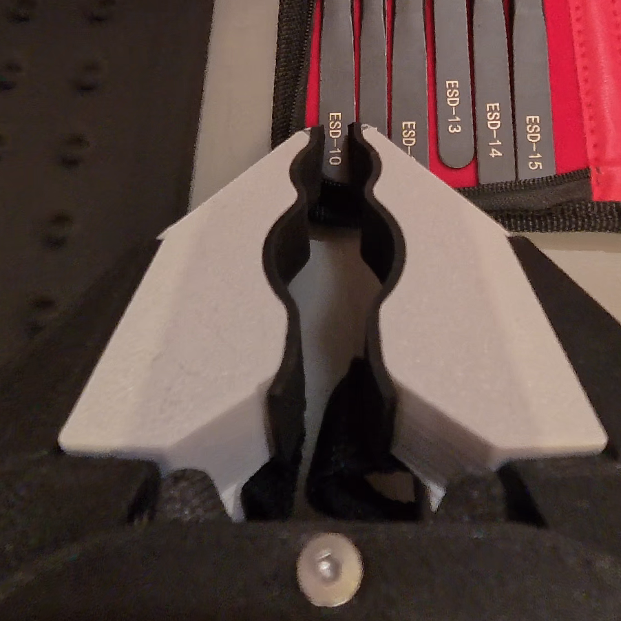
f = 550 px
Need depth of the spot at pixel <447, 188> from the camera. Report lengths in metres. 0.103
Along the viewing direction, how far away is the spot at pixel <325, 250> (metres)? 0.155
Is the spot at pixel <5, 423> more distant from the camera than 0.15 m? no
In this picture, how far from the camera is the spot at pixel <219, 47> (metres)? 0.163
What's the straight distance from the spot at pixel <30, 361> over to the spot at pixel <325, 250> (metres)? 0.090
